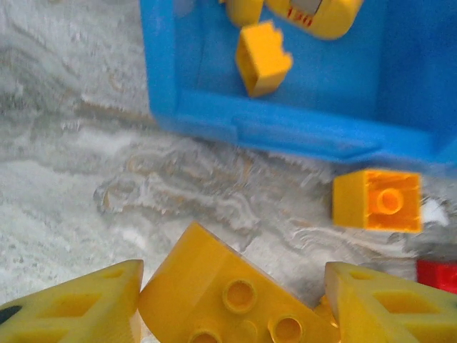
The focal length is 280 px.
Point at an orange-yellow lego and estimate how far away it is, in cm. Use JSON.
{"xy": [264, 64], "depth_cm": 15.8}
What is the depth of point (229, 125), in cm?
13.2
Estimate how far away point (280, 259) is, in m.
0.18
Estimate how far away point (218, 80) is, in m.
0.19
